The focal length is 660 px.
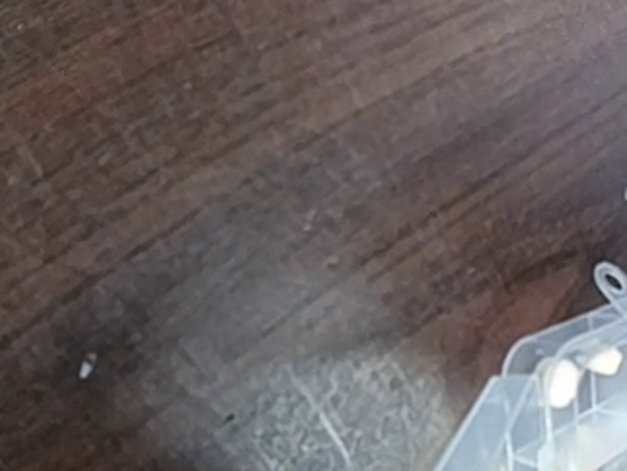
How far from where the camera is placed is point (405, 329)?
11.7 cm

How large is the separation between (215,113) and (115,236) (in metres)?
0.024

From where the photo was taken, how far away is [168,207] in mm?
95

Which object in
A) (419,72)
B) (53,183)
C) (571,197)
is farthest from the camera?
(571,197)

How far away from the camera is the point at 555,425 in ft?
0.418

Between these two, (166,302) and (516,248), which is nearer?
(166,302)

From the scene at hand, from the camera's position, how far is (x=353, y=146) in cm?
11.1

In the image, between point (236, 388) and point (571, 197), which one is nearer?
point (236, 388)

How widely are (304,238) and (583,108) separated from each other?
78 mm

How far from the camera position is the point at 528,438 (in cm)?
12.2

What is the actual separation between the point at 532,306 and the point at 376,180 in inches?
1.88

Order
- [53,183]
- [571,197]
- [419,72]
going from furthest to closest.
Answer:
[571,197] > [419,72] > [53,183]

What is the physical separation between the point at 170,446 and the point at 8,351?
2.9 cm

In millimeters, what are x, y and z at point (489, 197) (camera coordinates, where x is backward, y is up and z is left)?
(-127, 8, -35)

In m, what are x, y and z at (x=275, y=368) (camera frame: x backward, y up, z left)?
(-0.104, -0.021, 0.006)

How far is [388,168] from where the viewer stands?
0.114 metres

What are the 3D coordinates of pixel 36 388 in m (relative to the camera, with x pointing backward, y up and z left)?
(-0.085, -0.020, 0.040)

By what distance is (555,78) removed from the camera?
0.136 m

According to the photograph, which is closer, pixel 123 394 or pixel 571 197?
pixel 123 394

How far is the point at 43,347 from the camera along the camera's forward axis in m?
0.086

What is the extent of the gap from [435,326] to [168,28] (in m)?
0.071

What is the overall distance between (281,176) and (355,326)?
0.029 metres

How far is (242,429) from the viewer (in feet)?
0.332
